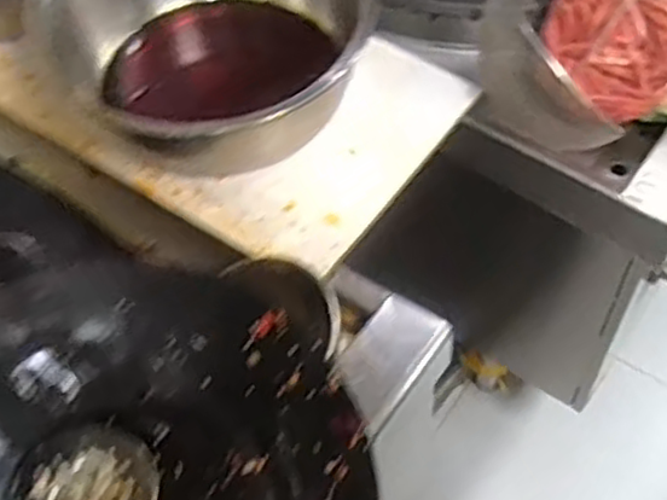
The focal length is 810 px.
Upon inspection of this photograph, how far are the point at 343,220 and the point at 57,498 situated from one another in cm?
41.1

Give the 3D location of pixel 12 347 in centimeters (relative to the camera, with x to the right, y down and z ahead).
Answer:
(-25.2, 8.2, 68.1)

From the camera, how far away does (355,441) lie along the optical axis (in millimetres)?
591

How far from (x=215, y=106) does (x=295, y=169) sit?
20.0 cm

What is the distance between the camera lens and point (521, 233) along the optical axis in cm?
133.4

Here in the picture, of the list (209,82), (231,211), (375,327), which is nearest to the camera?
(375,327)

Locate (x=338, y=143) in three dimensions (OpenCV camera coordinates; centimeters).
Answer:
(1.2, -12.2, 98.6)

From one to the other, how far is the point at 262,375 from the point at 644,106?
0.595 meters

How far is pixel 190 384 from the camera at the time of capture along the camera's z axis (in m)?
0.722

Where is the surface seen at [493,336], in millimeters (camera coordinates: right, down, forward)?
(306, 165, 1497)

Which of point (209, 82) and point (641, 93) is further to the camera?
point (209, 82)

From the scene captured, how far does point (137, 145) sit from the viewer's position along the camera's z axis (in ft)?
3.163

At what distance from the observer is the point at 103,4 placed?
95.5cm

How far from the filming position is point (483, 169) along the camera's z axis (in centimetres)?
126.6

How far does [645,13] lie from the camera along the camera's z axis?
0.930 metres

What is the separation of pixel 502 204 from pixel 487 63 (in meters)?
0.368

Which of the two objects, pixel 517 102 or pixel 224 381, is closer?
pixel 224 381

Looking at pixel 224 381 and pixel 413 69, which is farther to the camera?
pixel 413 69

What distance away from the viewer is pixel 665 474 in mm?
1524

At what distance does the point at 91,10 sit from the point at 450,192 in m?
0.610

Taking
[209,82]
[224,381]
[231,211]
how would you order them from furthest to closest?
[209,82] → [231,211] → [224,381]

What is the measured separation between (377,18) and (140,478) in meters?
0.599

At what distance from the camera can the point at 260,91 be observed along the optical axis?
3.732 ft
